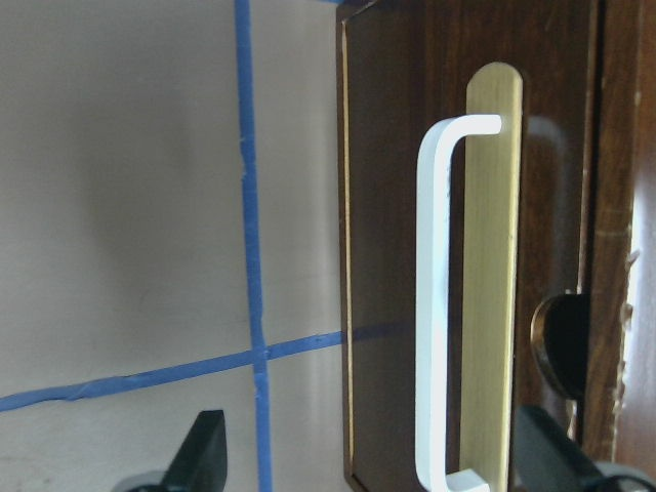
1. Suppose the image is cut in two down the middle and only the left piece is saved. Is the white handle at pixel (436, 309) in the saved piece? Answer in JSON.
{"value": "no"}
2. If this photo were printed as a transparency, would the white handle at pixel (436, 309) appear on the right or left when viewed face-down? Answer in JSON.
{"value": "left"}
